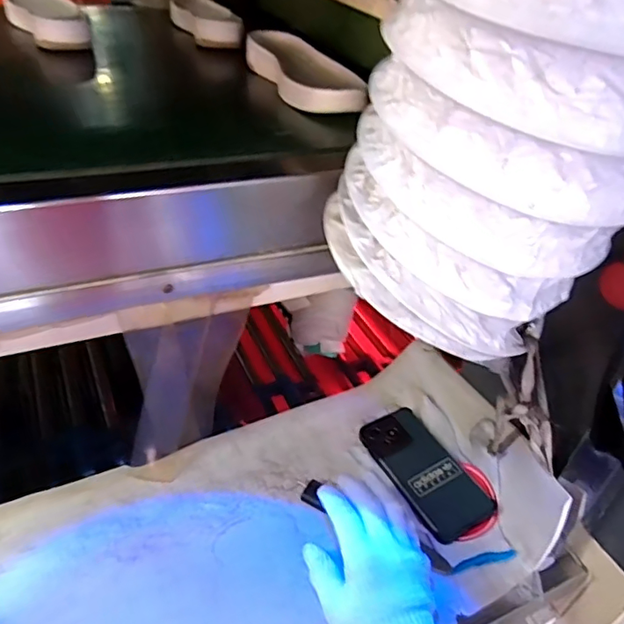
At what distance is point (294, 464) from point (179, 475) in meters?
0.13

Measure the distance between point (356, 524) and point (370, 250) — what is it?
0.833ft

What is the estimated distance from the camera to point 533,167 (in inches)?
12.24

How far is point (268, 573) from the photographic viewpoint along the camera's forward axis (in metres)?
0.54

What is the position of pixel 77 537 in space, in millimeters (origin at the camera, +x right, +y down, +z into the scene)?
(-235, 226, 544)

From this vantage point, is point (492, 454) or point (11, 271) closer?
point (492, 454)

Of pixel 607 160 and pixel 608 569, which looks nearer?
pixel 607 160

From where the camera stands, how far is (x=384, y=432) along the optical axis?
662 mm

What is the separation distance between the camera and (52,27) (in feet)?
2.42

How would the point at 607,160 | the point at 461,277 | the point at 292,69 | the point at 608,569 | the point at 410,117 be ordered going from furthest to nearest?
the point at 292,69 > the point at 608,569 > the point at 461,277 > the point at 410,117 > the point at 607,160

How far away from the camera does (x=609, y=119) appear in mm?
284

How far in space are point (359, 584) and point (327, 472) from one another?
17.5 cm

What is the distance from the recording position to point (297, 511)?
1.947ft

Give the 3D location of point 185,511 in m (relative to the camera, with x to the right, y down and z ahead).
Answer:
(-0.135, 0.212, 0.577)

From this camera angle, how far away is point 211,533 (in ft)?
1.84

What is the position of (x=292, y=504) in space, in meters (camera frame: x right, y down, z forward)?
(-0.022, 0.213, 0.598)

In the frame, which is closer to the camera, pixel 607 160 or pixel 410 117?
pixel 607 160

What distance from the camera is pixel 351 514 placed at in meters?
0.51

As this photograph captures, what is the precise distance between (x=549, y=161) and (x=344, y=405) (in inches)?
18.69

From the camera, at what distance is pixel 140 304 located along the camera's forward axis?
0.50 m

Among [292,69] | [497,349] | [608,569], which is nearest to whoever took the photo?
[497,349]

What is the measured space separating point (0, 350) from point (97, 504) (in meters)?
0.20

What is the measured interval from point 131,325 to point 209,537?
0.766ft
